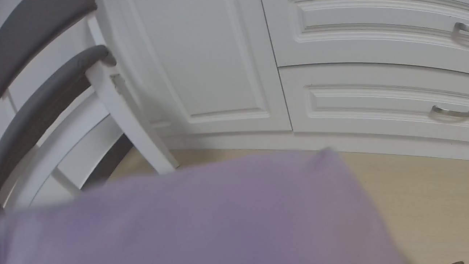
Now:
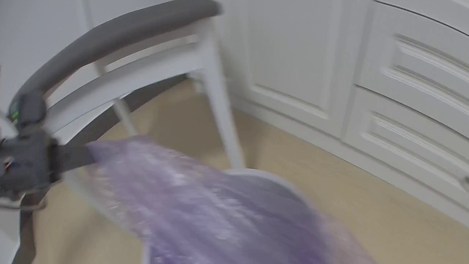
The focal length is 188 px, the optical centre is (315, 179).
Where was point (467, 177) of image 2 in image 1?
[434, 107]
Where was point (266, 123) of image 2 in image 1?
[219, 149]
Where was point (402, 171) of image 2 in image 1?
[368, 133]
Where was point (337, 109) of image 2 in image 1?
[275, 101]
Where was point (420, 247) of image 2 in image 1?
[422, 200]
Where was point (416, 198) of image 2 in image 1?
[395, 154]
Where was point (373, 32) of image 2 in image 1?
[270, 7]
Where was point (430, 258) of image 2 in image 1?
[437, 205]
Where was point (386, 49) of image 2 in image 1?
[290, 17]
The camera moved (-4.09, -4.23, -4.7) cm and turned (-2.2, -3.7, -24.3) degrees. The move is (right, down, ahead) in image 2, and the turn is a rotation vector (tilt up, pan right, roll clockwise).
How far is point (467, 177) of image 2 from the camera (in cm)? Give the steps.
Match in image 1: (434, 107)
Lens distortion: too large to triangulate
Depth ≈ 39.8 cm
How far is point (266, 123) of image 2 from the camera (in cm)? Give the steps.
Match in image 1: (219, 149)
Lens distortion: too large to triangulate
Depth ≈ 69.3 cm
